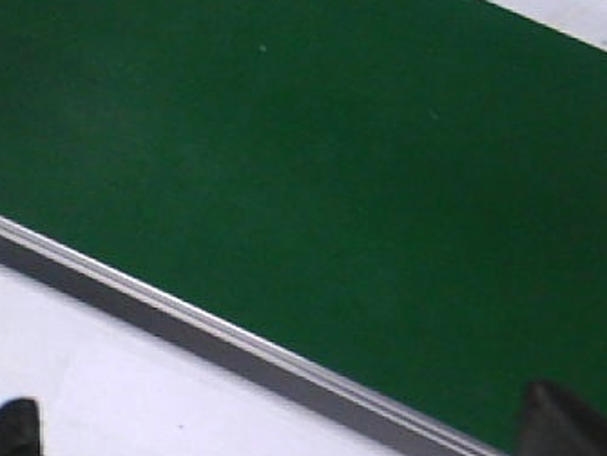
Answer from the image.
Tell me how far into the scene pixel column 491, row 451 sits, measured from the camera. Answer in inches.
It's about 10.7 inches away.
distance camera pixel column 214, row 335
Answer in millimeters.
Around 299 millimeters.
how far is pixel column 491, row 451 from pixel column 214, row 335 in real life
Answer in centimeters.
Looks like 9.5 centimeters.
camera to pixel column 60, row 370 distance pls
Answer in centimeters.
Close to 33.6 centimeters.
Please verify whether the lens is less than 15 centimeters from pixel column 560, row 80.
nope
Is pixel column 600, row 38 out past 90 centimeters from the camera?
nope
